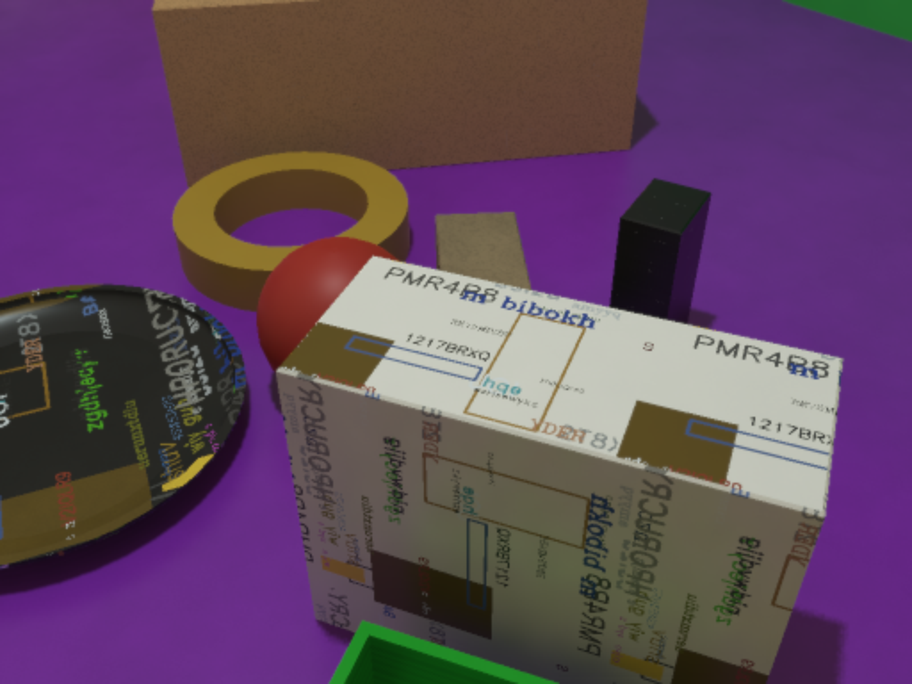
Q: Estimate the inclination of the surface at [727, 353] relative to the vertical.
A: roughly 90°
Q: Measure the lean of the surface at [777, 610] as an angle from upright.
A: roughly 0°
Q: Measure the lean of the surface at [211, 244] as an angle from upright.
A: roughly 90°
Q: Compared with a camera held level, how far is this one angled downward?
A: roughly 38°
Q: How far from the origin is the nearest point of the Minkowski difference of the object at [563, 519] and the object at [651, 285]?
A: roughly 4.2 inches
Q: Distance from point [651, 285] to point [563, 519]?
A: roughly 6.7 inches
